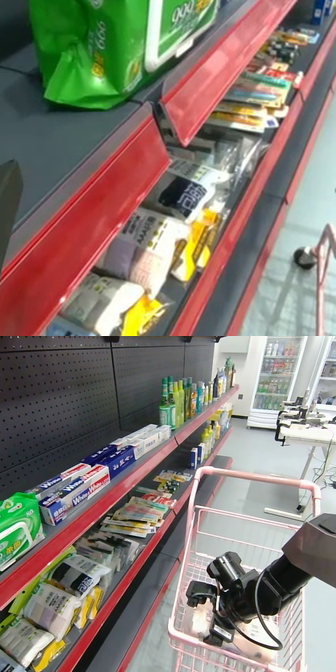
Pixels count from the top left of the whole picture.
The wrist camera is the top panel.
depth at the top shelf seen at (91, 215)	23.7 cm
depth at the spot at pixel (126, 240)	64.5 cm
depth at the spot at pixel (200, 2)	32.1 cm
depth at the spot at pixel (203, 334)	98.3 cm
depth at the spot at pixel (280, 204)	133.6 cm
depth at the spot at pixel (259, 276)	114.5 cm
